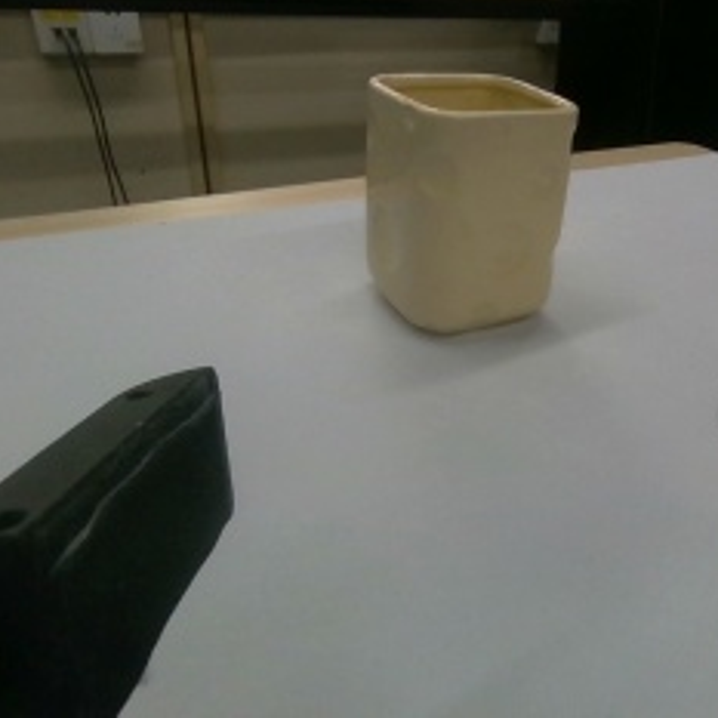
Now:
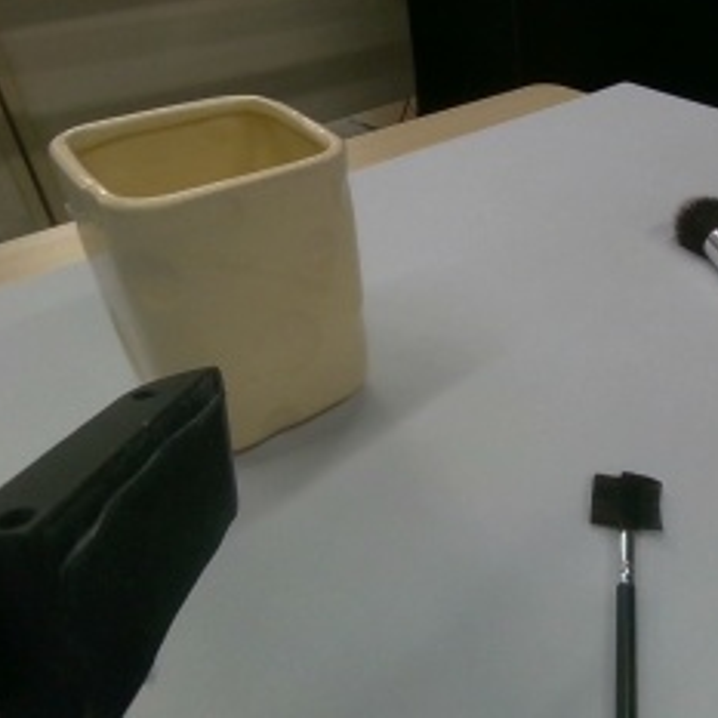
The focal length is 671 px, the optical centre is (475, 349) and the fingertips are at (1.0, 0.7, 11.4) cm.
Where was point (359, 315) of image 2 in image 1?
[553, 250]
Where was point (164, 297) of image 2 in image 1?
[441, 189]
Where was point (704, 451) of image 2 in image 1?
out of view
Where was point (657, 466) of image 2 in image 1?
out of view
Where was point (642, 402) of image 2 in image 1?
out of view
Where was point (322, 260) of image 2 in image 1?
[548, 186]
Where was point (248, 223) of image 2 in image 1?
[510, 144]
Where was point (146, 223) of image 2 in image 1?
[448, 129]
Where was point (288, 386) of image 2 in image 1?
[496, 287]
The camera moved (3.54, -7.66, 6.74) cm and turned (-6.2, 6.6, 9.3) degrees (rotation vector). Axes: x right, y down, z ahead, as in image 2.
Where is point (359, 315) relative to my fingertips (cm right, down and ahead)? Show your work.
Same point in image 1: (553, 250)
Lens distortion: small
With the camera's turn undone = (553, 250) rotated by (6.2, -6.6, -9.3) degrees = (453, 170)
Parallax in y = 170 - 315 = -145 px
Pixels from centre = 170 - 349 = -179 px
Depth = (focal length * move down - pixels from centre * move ahead) / parallax = (671 * (-7.66) - (-179) * 6.74) / (-145) = (-5139.86 - (-1206.46)) / (-145) = -3933.4 / (-145) = 27.1 cm
Right of the camera = (x - centre x) * depth / focal length = (359 - 475) * 27.1 / 671 = -4.7 cm
Down from the camera = (y - centre y) * depth / focal length = (315 - 349) * 27.1 / 671 = -1.4 cm
Offset = (right, down, depth) - fingertips = (-4.7, -1.4, 27.1) - (1.0, 0.7, 11.4) = (-5.7, -2.1, 15.7) cm
Would closing now pinch that exact spot? no
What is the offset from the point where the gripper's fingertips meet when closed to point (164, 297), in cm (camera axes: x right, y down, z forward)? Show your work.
Same point in image 1: (441, 189)
Lens distortion: small
With the camera's turn undone = (441, 189) rotated by (6.2, -6.6, -9.3) degrees = (328, 122)
Parallax in y = 122 - 297 = -175 px
Pixels from centre = 122 - 349 = -227 px
Depth = (focal length * move down - pixels from centre * move ahead) / parallax = (671 * (-7.66) - (-227) * 6.74) / (-175) = (-5139.86 - (-1529.98)) / (-175) = -3609.88 / (-175) = 20.6 cm
Right of the camera = (x - centre x) * depth / focal length = (164 - 475) * 20.6 / 671 = -9.5 cm
Down from the camera = (y - centre y) * depth / focal length = (297 - 349) * 20.6 / 671 = -1.6 cm
Offset = (right, down, depth) - fingertips = (-9.5, -1.6, 20.6) - (1.0, 0.7, 11.4) = (-10.5, -2.3, 9.2) cm
Would closing now pinch that exact spot? no
